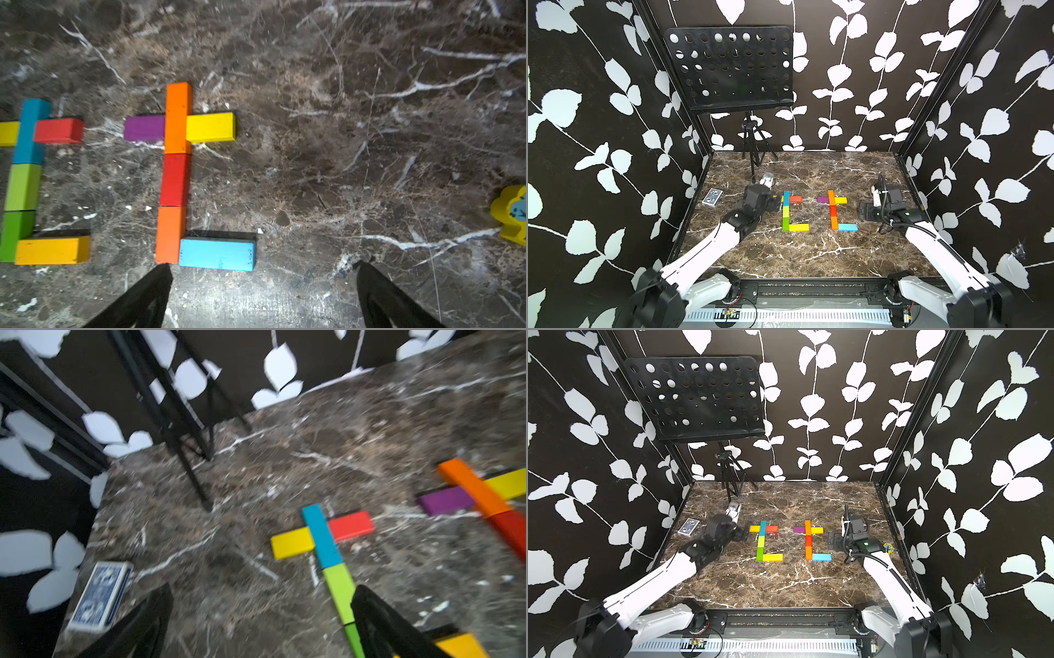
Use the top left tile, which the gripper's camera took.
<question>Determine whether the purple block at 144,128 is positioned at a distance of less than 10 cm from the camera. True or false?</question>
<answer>false</answer>
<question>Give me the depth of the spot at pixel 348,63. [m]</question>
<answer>Roughly 0.233 m from the viewpoint.</answer>
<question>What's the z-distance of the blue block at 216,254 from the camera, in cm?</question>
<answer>The depth is 20.8 cm.</answer>
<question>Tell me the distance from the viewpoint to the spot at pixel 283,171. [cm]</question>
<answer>About 22.6 cm from the camera.</answer>
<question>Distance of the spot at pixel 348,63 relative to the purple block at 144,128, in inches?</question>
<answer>Roughly 10.8 in in a straight line.</answer>
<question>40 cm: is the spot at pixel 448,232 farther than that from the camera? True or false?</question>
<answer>false</answer>
